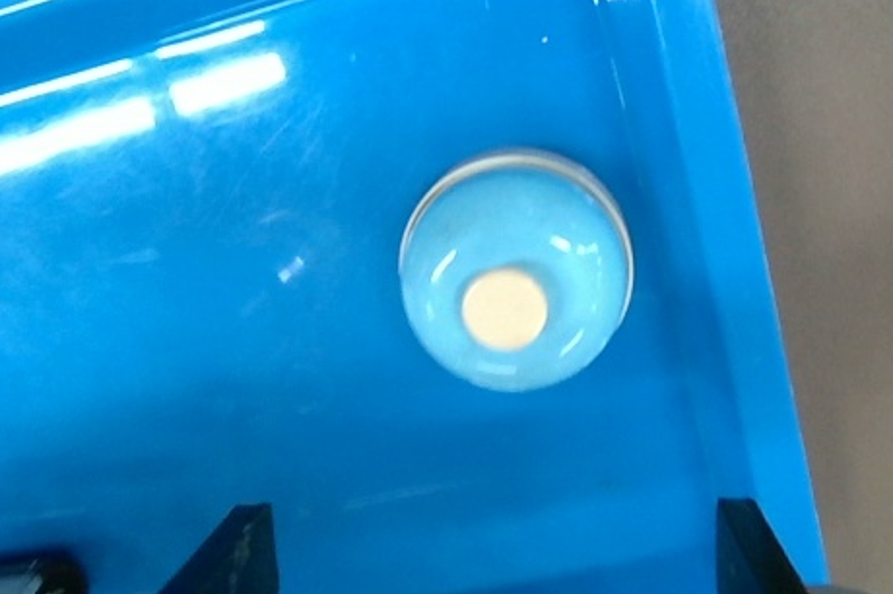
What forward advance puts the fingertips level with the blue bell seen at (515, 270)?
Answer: About 1.6 centimetres.
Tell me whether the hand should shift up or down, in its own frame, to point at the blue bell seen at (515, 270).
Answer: Up.
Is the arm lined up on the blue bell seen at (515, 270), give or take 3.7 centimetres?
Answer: No.
